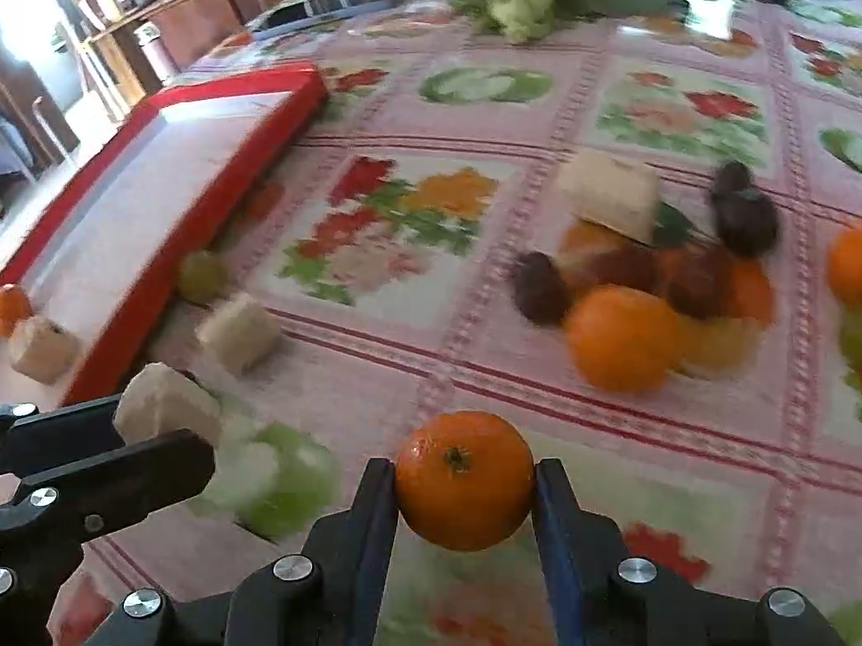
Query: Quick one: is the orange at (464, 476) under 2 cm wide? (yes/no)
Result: No
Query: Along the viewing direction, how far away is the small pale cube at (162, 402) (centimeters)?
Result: 11.7 cm
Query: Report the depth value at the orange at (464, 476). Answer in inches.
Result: 4.2 in
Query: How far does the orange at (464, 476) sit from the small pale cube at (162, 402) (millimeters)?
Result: 81 mm
